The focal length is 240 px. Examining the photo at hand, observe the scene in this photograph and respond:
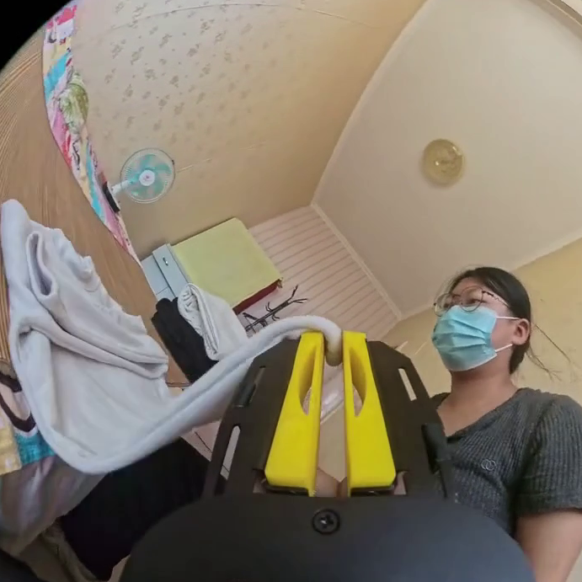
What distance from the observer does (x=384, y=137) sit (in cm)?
221.3

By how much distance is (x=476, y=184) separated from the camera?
1.581 metres

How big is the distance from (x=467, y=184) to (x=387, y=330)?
241.6cm

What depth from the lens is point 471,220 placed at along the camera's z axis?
1786 millimetres

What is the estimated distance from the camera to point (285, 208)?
370.9 cm

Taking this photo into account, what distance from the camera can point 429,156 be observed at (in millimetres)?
1857

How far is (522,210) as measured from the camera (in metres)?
1.284

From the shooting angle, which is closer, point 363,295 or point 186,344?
point 186,344

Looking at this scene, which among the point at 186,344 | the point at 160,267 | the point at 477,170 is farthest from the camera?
the point at 160,267

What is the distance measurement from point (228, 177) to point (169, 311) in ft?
6.240

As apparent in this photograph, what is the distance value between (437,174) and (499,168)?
621 millimetres

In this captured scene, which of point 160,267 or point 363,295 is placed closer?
point 160,267

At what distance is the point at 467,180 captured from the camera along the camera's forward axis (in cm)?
164.5

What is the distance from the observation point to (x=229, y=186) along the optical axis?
2.599 m

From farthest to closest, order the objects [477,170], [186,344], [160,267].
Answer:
[160,267], [477,170], [186,344]

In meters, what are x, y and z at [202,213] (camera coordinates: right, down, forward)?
(-1.048, -0.922, 2.704)

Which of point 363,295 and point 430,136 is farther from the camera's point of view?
point 363,295

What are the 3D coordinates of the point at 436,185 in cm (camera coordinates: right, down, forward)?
(136.0, -111.1, 196.6)

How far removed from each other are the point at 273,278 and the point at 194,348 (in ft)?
6.556

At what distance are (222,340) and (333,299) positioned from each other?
2.461 m

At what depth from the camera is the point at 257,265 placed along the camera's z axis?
2.985 metres

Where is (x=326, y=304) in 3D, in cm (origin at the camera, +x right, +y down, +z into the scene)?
(50.1, 18.5, 337.0)

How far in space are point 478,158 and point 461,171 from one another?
212 mm
